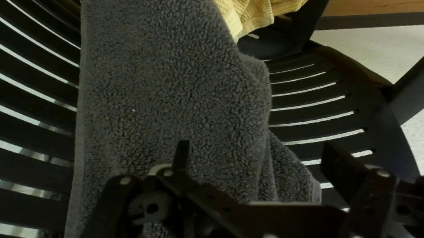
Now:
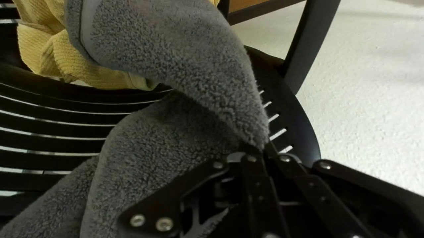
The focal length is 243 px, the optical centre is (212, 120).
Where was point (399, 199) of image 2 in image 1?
on the gripper
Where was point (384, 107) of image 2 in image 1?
out of view
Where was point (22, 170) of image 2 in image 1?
[13, 112]
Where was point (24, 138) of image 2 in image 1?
[34, 72]
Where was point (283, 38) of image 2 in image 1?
[372, 59]
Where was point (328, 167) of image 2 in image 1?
on the gripper
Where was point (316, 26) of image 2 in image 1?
out of view
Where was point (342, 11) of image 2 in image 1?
out of view
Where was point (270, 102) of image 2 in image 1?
[360, 130]
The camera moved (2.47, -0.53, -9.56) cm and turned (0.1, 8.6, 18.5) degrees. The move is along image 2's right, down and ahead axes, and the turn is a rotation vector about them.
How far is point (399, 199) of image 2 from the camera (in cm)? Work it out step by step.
Match in image 1: it moves with the camera, so can't triangulate
Estimated depth ~ 9.6 cm
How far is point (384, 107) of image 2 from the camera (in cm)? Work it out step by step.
Match in image 1: out of view, so can't triangulate
Estimated depth ~ 52.7 cm
